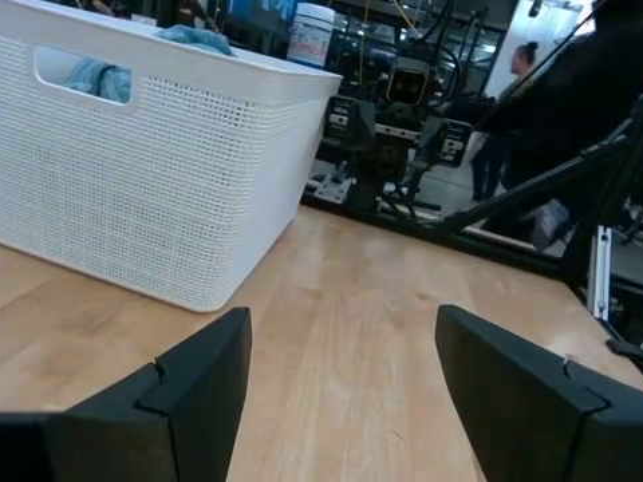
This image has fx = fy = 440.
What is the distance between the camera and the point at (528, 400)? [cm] 7 centimeters
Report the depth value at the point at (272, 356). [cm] 36 centimeters
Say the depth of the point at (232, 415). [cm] 9 centimeters
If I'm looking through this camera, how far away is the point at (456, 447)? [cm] 32 centimeters
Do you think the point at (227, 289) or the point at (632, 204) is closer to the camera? the point at (227, 289)
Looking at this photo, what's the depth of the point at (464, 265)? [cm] 68 centimeters
